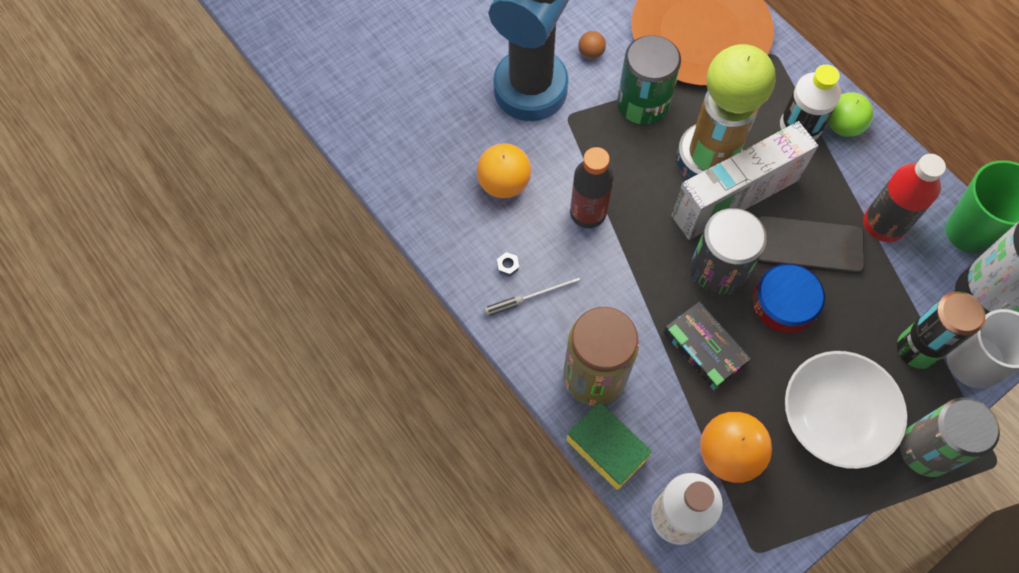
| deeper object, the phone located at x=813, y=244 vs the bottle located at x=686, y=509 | The phone |
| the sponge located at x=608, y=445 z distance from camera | 1.1 metres |
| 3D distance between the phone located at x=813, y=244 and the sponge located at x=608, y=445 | 0.4 metres |
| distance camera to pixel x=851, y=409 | 1.2 metres |
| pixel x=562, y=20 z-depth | 1.4 metres |
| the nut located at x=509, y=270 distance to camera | 1.2 metres |
